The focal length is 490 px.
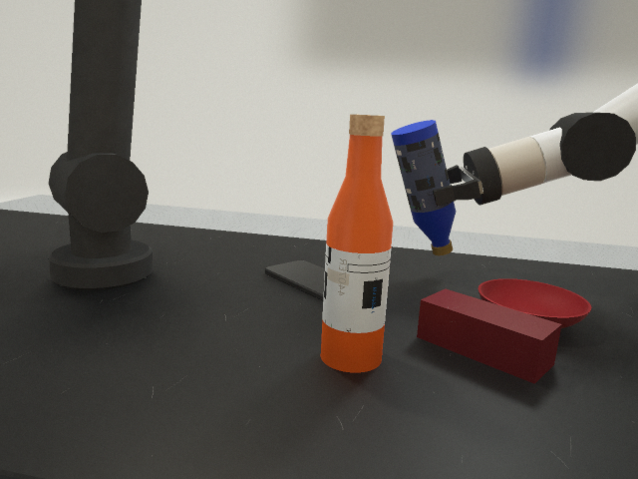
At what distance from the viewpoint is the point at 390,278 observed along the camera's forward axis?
2.346ft

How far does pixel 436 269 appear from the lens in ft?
2.515

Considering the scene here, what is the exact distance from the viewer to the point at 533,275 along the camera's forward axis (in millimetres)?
759

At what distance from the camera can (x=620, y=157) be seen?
628 mm

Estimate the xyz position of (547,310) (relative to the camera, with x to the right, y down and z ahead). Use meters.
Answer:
(0.285, 0.089, 0.609)

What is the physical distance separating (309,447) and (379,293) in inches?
5.83

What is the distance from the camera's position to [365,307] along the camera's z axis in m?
0.437

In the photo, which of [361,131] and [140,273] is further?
[140,273]

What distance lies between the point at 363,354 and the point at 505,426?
0.131 m

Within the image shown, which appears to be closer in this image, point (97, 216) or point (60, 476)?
point (60, 476)

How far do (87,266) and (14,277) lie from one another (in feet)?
0.409

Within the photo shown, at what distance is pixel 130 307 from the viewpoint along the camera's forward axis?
573 millimetres

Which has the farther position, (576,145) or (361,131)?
(576,145)

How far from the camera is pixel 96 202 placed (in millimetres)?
600

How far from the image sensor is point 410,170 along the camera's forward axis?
0.665 m

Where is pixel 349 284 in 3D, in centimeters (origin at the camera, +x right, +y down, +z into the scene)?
(2.7, 4.0, 43.2)

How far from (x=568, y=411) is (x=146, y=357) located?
377 mm
